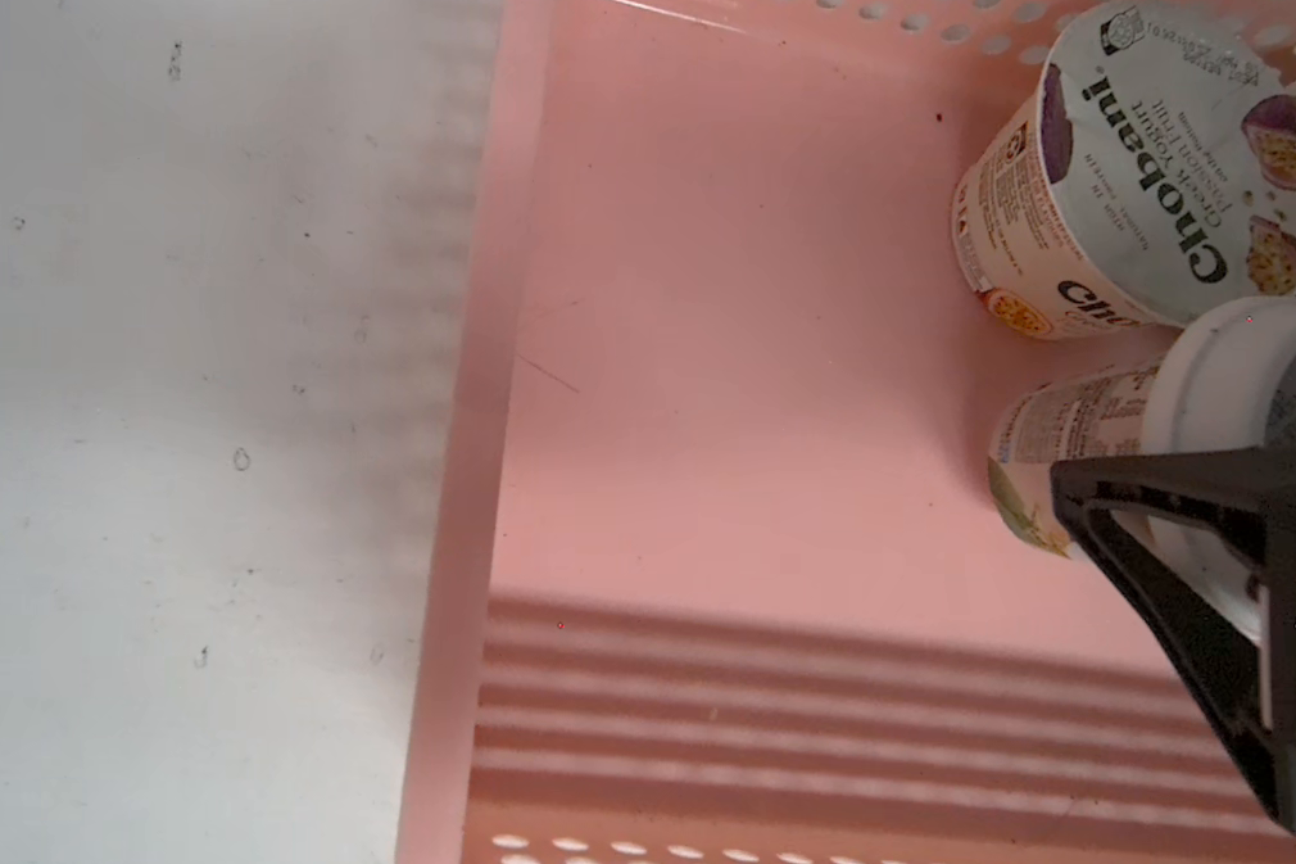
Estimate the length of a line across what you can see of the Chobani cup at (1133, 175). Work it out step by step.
Real size ≈ 8.9 cm
Edge pixels: (1115, 1), (1149, 324)
Apparent size = √((1149 - 1115)² + (324 - 1)²) = 325 px
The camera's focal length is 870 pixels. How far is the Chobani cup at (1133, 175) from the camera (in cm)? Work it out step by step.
Depth = focal length · real size / apparent size = 870 · 8.9 / 325 = 23.8 cm
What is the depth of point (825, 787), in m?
0.245
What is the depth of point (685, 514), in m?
0.251
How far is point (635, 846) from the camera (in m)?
0.215
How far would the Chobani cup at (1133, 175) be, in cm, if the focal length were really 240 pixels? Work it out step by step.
Depth = focal length · real size / apparent size = 240 · 8.9 / 325 = 6.6 cm
